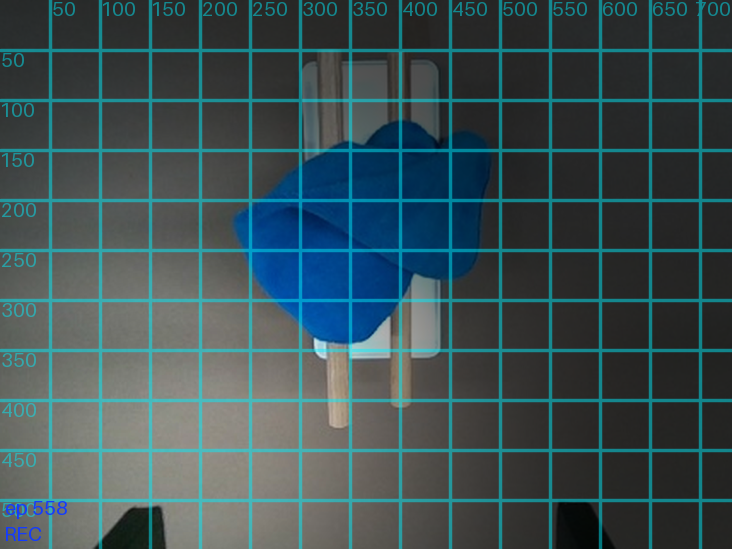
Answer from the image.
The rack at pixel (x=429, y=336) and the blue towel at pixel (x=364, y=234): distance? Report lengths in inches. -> 8
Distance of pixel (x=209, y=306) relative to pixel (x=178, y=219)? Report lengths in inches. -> 3
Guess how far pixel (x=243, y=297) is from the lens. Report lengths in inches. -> 22
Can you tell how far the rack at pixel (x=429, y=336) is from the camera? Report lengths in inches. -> 22
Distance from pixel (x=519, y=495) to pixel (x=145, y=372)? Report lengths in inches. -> 14
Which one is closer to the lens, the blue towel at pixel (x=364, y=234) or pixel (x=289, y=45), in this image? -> blue towel at pixel (x=364, y=234)
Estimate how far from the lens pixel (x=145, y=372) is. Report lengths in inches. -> 23
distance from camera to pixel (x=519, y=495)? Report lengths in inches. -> 23
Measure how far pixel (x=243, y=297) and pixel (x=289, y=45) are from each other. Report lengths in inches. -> 8
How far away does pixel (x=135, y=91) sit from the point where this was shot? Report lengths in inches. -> 21
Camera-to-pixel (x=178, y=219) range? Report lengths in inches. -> 21
